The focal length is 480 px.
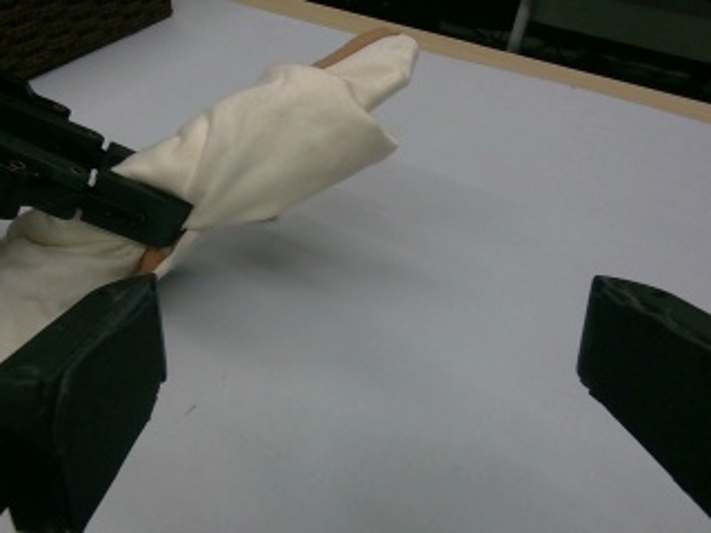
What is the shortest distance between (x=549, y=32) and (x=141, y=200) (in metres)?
2.041

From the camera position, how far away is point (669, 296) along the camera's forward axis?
0.283 feet

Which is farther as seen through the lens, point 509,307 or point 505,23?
point 505,23

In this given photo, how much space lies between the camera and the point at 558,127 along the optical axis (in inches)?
14.50

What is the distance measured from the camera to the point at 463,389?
8.57 inches

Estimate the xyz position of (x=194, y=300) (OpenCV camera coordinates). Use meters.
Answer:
(-0.081, 0.017, 0.239)

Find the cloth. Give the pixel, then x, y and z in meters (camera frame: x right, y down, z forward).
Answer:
(236, 156), at (-0.049, -0.045, 0.195)

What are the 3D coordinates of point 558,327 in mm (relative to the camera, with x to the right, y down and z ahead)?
(100, 30, 245)

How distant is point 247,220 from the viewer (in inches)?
8.37

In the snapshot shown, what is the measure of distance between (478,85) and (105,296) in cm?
38.9

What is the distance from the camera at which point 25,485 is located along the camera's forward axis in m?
0.058

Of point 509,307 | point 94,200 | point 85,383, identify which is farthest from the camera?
point 509,307

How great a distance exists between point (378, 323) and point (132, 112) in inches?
9.97

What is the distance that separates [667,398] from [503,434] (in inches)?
5.43

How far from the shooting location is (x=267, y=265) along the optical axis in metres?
0.258

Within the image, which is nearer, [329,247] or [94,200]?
[94,200]

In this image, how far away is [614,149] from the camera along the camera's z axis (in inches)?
13.89

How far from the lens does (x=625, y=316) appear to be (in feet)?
0.279
